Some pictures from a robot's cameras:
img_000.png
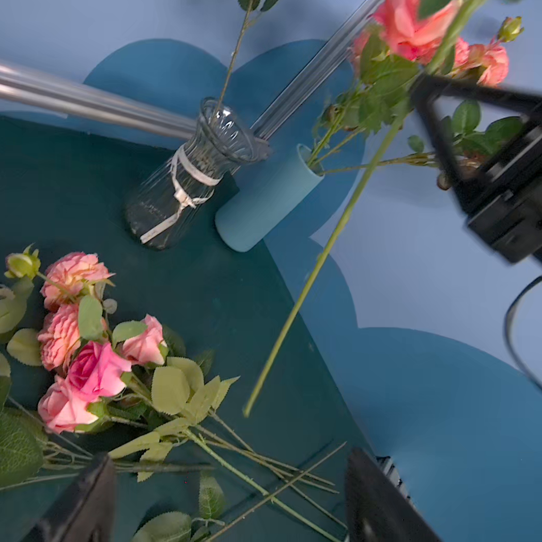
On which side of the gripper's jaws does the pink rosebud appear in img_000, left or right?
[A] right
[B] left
[B]
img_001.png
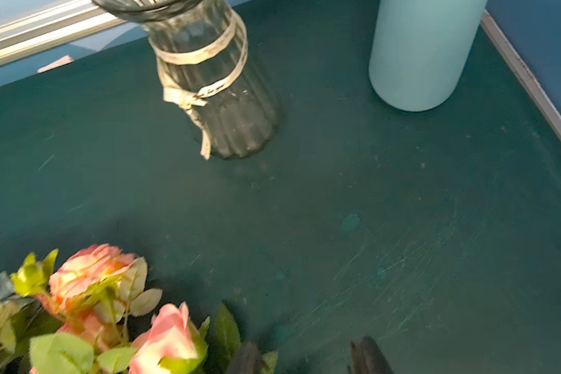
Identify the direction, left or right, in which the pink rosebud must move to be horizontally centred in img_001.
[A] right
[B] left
[A]
